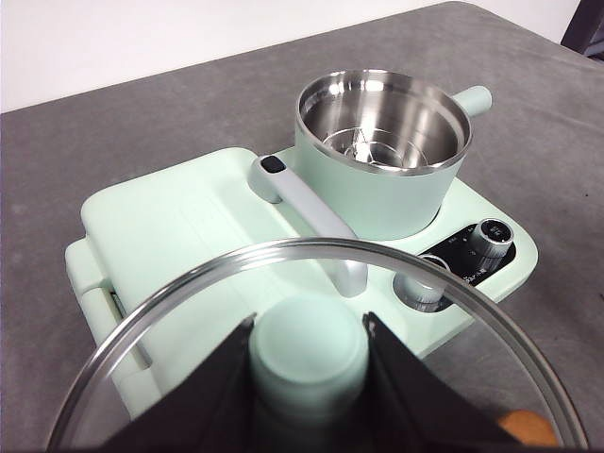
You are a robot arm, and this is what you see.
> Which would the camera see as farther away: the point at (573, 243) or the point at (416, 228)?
the point at (573, 243)
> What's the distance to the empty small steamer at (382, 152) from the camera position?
450 mm
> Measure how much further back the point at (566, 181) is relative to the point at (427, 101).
147 mm
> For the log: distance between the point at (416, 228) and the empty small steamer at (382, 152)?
100 mm
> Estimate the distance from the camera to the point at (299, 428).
100 mm
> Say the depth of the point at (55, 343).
363 mm
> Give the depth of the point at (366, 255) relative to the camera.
180 mm
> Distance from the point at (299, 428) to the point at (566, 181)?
583 mm
